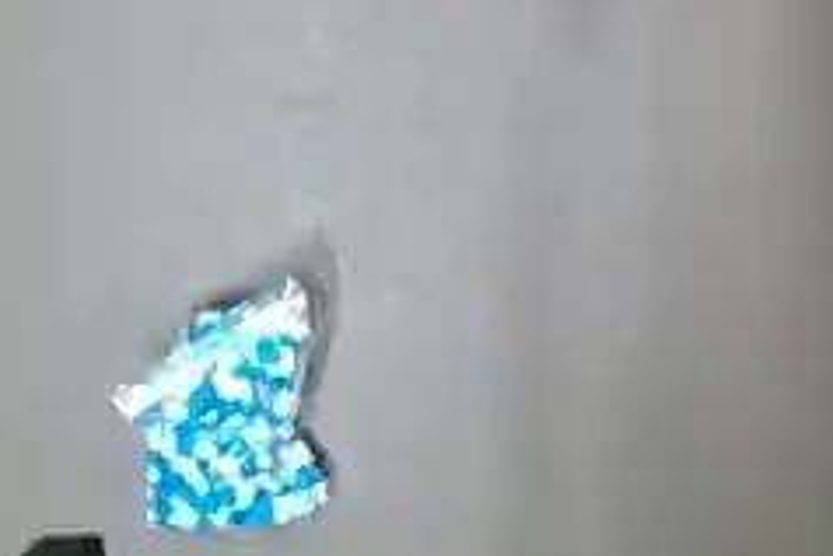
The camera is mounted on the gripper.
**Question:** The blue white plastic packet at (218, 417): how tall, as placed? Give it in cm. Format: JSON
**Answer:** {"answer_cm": 2.2}

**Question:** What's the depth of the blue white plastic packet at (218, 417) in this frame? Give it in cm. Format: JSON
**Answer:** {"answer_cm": 60.9}

